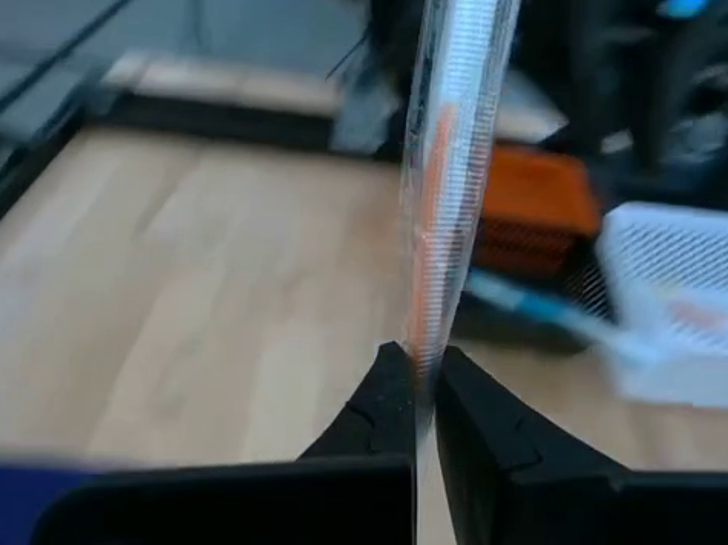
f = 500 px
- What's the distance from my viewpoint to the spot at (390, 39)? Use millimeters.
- Looks like 492 mm.
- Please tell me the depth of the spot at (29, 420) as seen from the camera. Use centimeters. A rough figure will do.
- Approximately 32 cm.
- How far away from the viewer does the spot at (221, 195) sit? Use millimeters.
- About 491 mm.
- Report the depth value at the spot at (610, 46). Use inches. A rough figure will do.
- Approximately 9 in.
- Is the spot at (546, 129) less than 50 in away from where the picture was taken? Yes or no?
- yes
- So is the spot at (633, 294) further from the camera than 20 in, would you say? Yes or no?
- no
